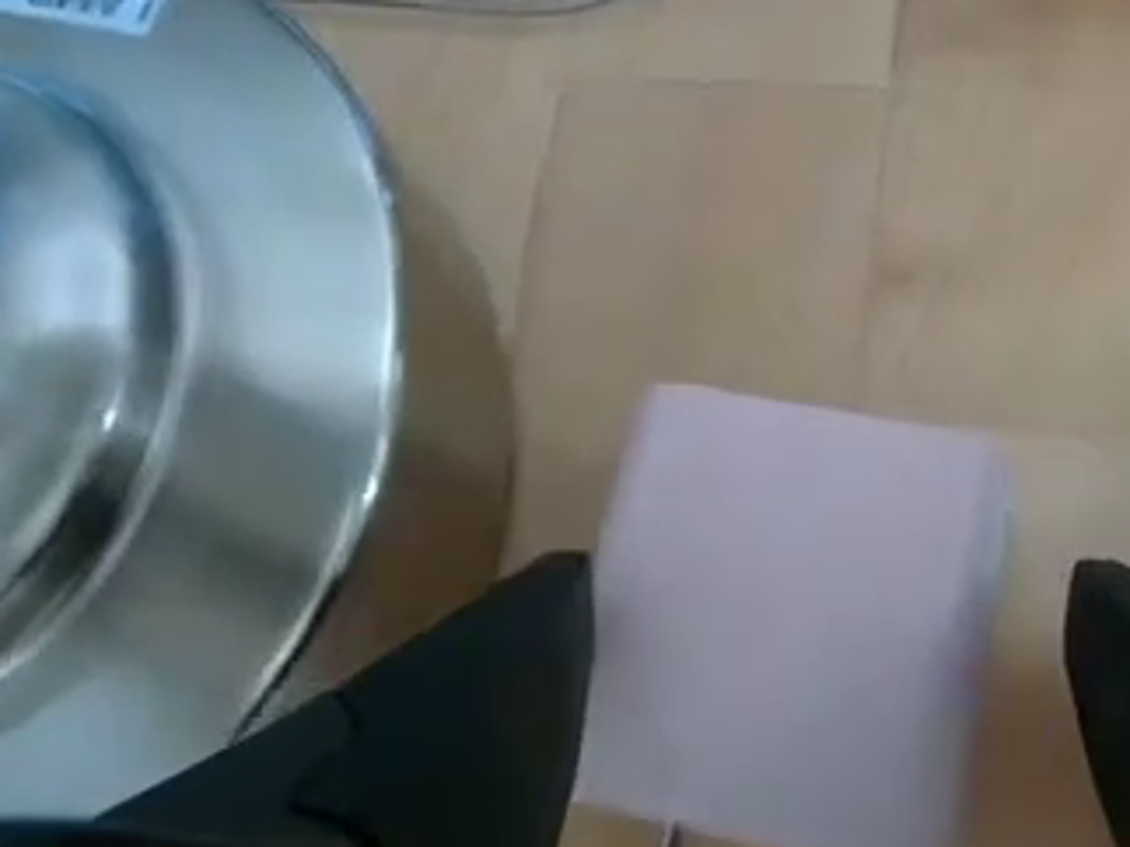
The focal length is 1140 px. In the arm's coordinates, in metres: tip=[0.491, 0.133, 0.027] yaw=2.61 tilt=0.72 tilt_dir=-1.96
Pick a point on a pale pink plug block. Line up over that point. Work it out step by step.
Pale pink plug block: at (795, 624)
Going straight down, the gripper lands at: (824, 605)
Error right in the picture ≈ -0.003 m
Error up in the picture ≈ -0.002 m
Picture right, in the arm's axes = (cos(yaw), sin(yaw)) = (cos(2.61), sin(2.61)) = (-0.862, 0.507)
Picture up, in the arm's axes = (-sin(yaw), cos(yaw)) = (-0.507, -0.862)
Move = error right · picture right + error up · picture up = -0.003 · (-0.862, 0.507) + (-0.002) · (-0.507, -0.862) = (0.004, 0.000) m
Goal = tip + move = (0.491, 0.133) + (0.004, 0.000) = (0.495, 0.133) m
Distance to move = √(0.004² + 0.000²) = 0.004 m
Already lined up (within 0.02 m)? 0.004 < 0.02, so yes
